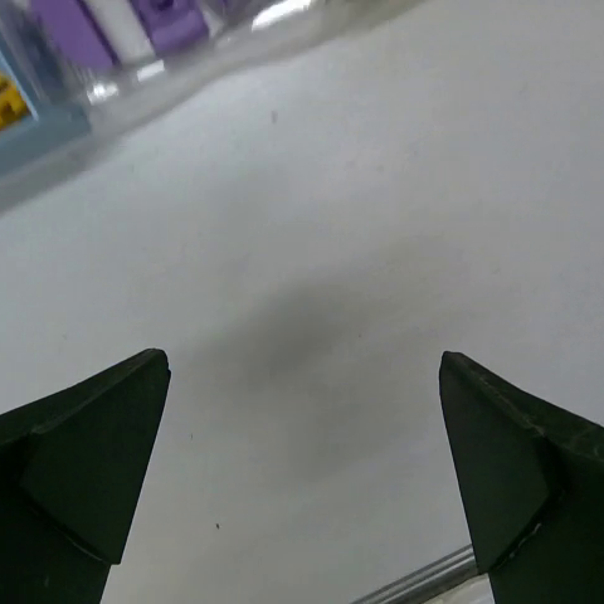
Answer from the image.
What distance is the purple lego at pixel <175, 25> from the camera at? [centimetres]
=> roughly 25.8 centimeters
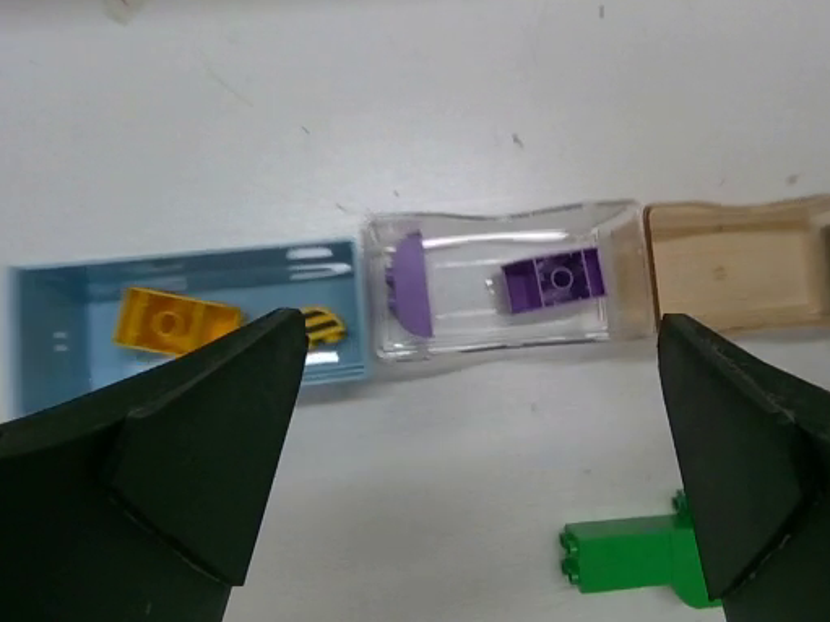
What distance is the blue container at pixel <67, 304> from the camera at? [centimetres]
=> roughly 34.9 centimeters
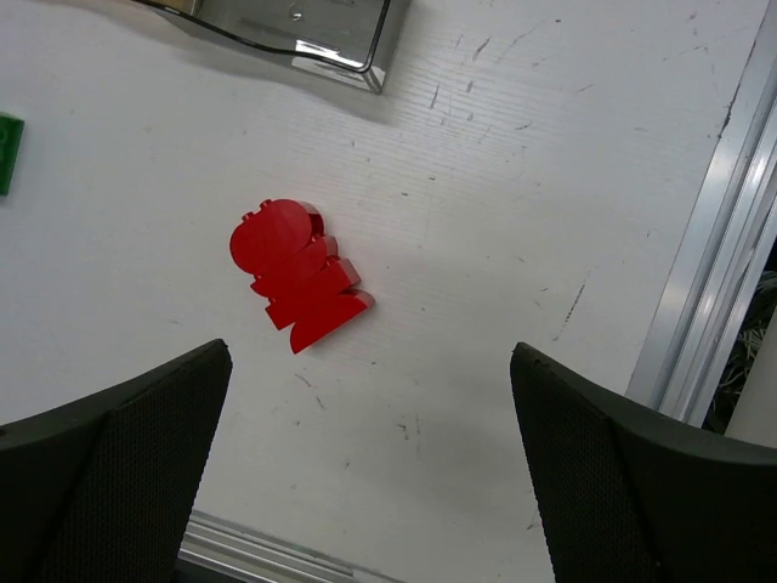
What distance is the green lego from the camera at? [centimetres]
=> roughly 37.5 centimeters
